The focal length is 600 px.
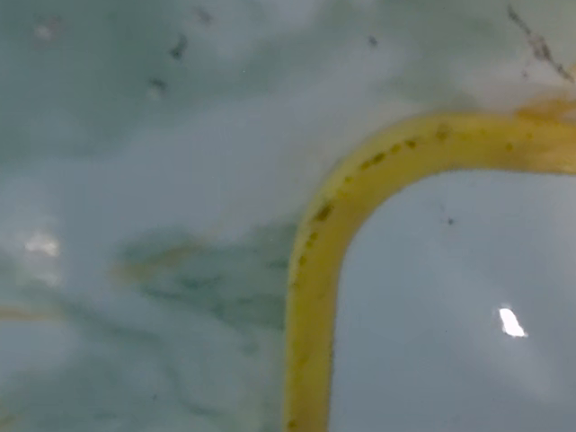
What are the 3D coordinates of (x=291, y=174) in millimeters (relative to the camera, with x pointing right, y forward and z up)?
(1, 73, 5)

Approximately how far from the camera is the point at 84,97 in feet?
0.230

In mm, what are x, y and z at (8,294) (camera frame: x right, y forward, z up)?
(-29, 79, -8)

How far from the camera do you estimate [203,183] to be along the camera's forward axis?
0.074m

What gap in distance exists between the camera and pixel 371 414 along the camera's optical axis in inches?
3.44

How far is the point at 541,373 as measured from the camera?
86mm

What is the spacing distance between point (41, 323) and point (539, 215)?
6.2cm

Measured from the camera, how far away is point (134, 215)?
7.5cm

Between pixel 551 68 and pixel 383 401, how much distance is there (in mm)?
49

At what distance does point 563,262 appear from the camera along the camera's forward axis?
7.8cm

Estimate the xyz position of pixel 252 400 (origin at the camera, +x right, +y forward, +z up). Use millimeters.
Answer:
(-4, 85, -23)

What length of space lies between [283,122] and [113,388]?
1.52 inches

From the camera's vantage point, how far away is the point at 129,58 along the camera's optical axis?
0.225 ft

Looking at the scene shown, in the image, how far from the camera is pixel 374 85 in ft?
0.227

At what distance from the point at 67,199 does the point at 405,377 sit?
1.85 inches

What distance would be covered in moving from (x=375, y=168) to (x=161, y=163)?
24 mm

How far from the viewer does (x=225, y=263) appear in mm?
78
